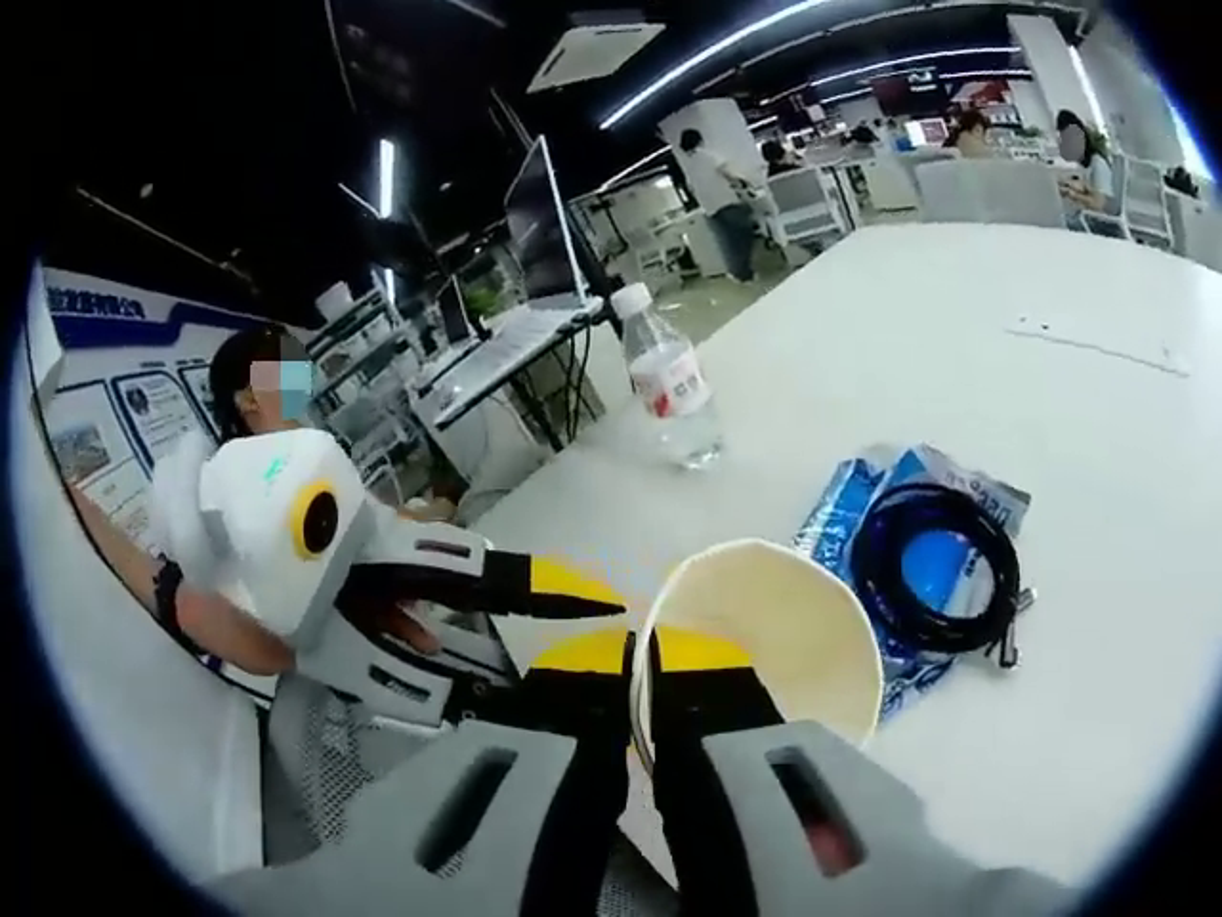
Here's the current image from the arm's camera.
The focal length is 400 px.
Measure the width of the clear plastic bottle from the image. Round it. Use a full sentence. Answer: A gripper closing on the clear plastic bottle needs an opening of about 6 cm.
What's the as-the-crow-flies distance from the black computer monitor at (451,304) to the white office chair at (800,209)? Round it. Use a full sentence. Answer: The direct distance between the black computer monitor at (451,304) and the white office chair at (800,209) works out to 235 cm.
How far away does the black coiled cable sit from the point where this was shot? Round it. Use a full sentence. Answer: The range from the camera to the black coiled cable is 20 cm.
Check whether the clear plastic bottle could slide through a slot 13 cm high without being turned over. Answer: no
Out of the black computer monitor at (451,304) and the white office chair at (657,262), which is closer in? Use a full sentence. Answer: For the black computer monitor at (451,304) versus the white office chair at (657,262), closer to the camera is the black computer monitor.
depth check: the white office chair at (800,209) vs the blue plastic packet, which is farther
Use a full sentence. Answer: For the white office chair at (800,209) versus the blue plastic packet, the deeper object is the white office chair.
